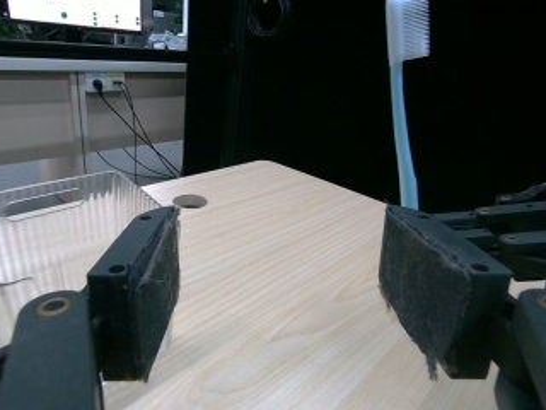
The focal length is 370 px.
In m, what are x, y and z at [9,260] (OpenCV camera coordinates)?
(-0.182, 0.038, 0.244)

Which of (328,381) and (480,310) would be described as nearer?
(480,310)

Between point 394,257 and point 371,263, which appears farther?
point 371,263

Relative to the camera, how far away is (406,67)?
1083 millimetres

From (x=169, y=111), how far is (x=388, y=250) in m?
1.780

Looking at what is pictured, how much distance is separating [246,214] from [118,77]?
1292 millimetres

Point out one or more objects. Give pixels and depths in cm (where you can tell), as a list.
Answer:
- container (36, 231): 25.5 cm
- toothbrush (403, 128)

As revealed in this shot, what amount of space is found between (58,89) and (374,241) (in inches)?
54.98

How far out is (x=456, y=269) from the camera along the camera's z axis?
2.87 inches

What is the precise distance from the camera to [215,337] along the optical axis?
0.971 ft

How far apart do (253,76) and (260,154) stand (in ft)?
0.999

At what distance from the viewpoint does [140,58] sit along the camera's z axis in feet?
3.642

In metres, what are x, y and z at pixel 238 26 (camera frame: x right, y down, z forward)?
(-0.126, -0.640, 1.319)

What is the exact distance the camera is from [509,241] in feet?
0.605

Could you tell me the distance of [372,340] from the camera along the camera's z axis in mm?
316

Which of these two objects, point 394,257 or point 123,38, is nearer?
point 394,257

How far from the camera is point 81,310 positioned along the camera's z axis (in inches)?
2.49

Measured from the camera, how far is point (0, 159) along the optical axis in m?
1.324
